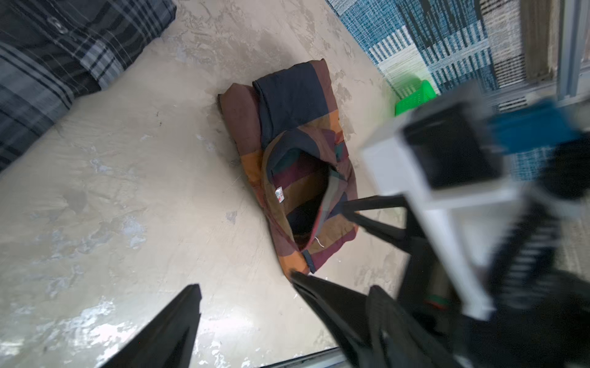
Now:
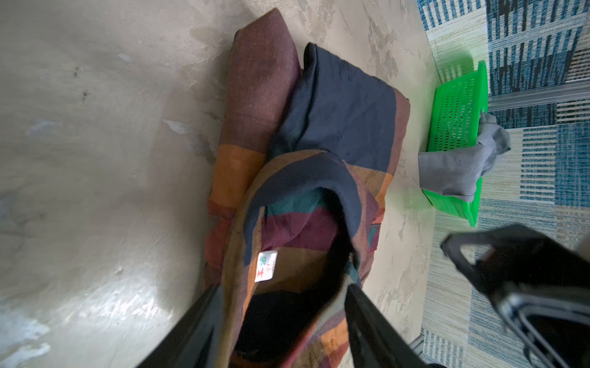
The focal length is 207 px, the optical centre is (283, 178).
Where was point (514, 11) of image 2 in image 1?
[436, 44]
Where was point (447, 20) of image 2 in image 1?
[390, 55]
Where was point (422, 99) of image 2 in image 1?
[382, 114]
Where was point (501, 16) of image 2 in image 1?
[428, 47]
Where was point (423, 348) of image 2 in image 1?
hidden
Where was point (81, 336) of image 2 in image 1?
[159, 237]
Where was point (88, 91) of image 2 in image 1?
[162, 122]
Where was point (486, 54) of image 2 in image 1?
[429, 75]
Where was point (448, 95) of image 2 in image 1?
[405, 108]
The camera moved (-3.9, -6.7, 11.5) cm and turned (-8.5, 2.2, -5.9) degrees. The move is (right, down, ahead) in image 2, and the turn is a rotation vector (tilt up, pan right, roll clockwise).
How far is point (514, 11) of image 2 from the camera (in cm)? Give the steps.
In image 1: (436, 44)
Lens distortion: small, but non-square pixels can throw off triangulation
Estimated depth ≈ 45.0 cm
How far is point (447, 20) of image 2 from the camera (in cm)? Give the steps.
In image 1: (390, 55)
Lens distortion: small, but non-square pixels can throw off triangulation
Estimated depth ≈ 49.5 cm
